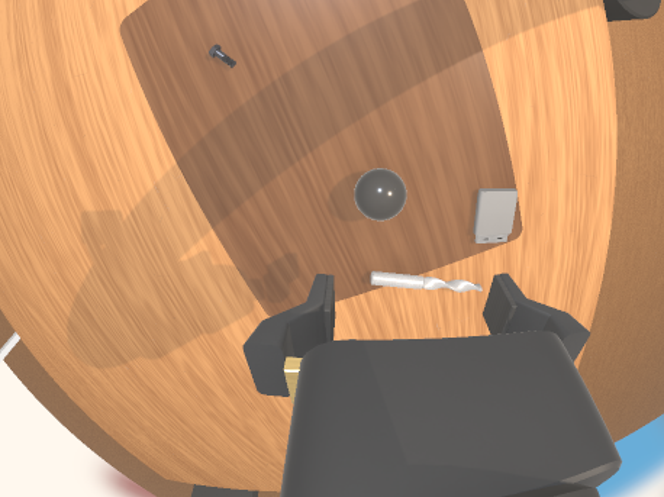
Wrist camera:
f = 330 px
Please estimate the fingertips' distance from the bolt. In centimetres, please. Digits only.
21.4

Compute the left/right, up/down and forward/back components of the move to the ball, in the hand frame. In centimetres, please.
0.9 left; 0.5 up; 10.3 forward

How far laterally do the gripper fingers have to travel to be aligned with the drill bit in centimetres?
3.2 right

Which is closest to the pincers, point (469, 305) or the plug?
plug

